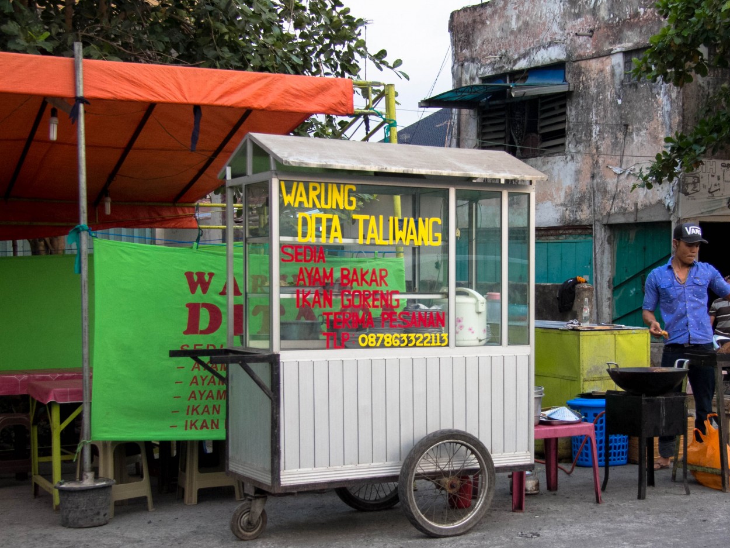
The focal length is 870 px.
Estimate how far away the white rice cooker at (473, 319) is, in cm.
544.5
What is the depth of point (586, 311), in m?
10.008
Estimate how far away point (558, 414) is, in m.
5.922
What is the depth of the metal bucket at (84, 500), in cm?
527.7
